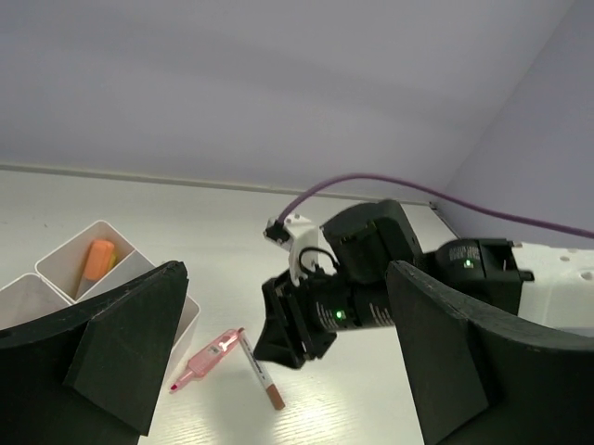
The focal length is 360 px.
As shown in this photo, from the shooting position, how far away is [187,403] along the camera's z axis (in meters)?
0.418

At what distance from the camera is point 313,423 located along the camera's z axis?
45.1cm

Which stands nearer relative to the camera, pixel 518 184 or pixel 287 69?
pixel 287 69

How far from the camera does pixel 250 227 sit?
0.698 metres

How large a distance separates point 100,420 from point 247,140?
0.713 metres

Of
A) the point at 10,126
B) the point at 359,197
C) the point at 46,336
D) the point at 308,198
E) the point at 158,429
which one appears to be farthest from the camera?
the point at 359,197

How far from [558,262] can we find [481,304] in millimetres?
241

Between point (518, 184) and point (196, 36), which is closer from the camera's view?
point (196, 36)

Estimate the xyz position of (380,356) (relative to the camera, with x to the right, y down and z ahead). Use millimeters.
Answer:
(126, 202, 568)

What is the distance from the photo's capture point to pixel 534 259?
28.4cm

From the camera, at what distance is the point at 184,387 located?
430mm

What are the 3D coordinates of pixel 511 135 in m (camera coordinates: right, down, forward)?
(0.530, -0.230, 0.898)

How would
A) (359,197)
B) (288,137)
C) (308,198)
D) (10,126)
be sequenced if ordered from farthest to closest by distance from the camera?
(359,197)
(308,198)
(288,137)
(10,126)

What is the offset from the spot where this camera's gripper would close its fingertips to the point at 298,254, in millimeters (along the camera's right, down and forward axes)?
(5, 10, 207)

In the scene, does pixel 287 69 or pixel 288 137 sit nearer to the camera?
pixel 287 69

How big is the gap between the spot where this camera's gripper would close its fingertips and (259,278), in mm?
465

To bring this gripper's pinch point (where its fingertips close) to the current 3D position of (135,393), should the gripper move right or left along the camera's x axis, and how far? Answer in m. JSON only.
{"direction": "left", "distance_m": 0.042}

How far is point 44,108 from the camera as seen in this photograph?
0.596m

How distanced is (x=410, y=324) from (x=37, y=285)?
345 millimetres

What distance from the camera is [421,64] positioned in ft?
2.528

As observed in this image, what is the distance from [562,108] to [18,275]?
105.3 centimetres

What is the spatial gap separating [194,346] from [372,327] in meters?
0.261

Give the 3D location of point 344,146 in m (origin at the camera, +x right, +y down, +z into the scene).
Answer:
(0.106, -0.190, 0.853)

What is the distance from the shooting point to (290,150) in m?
0.810

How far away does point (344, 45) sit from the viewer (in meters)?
0.691

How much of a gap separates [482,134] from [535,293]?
2.713 feet

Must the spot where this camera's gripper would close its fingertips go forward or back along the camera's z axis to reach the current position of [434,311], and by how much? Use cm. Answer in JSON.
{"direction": "back", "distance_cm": 5.2}
